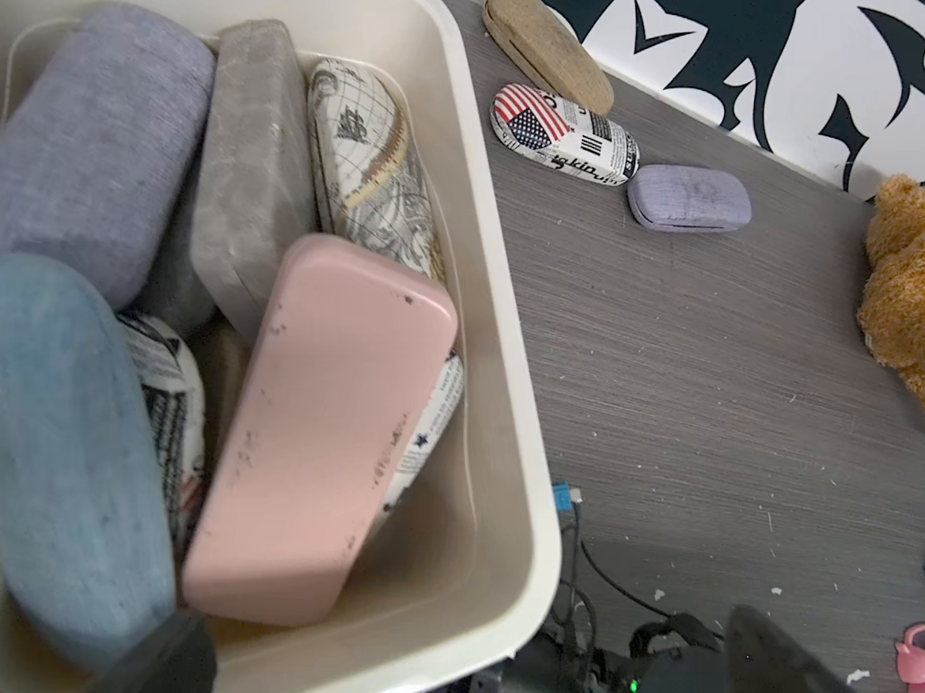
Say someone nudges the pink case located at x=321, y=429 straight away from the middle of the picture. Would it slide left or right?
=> left
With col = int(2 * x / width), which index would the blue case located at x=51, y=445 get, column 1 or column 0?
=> column 0
